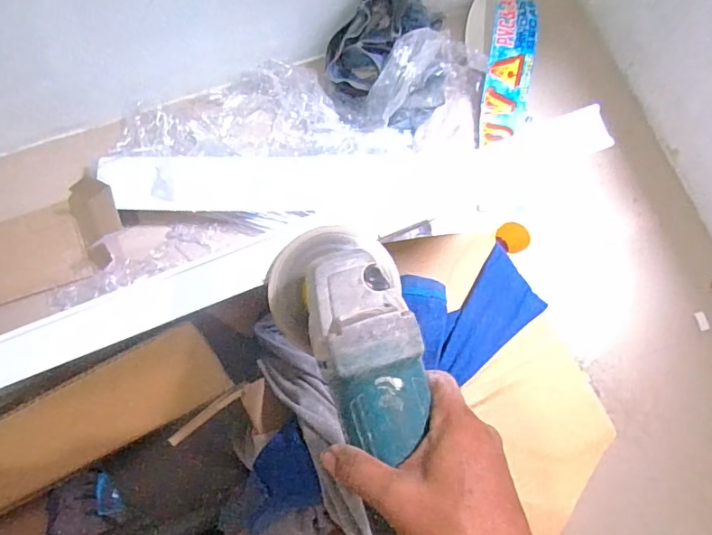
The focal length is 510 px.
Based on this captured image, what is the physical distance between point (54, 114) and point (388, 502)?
3.281ft

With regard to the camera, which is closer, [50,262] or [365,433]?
[365,433]

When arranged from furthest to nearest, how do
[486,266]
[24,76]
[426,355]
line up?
[24,76]
[486,266]
[426,355]

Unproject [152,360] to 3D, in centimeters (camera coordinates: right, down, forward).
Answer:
(-19.6, 8.8, 46.6)

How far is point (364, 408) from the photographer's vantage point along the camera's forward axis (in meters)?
0.313

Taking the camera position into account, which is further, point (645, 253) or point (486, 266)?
point (645, 253)

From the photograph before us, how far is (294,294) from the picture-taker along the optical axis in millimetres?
378

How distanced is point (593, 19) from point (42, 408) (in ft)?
4.106

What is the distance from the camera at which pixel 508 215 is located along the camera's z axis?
1.058 meters

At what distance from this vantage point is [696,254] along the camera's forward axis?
1.065 metres

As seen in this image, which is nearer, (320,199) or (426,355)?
(426,355)

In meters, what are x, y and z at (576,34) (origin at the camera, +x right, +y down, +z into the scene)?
(0.480, -0.514, 1.197)

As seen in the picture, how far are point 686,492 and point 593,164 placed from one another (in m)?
0.634

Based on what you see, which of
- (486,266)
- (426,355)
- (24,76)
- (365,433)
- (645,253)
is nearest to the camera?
(365,433)

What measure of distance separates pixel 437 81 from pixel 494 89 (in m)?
0.151

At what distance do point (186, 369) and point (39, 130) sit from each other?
0.756 metres

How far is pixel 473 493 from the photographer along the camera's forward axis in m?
0.281

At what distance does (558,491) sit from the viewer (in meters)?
0.558

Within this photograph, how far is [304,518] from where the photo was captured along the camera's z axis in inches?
17.36

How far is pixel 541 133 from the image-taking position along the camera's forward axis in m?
1.092

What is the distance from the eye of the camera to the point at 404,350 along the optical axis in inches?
12.50

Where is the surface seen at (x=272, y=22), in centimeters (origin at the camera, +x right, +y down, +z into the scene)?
(-16.4, -47.1, 97.7)

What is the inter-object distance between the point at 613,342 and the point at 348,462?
33.86 inches
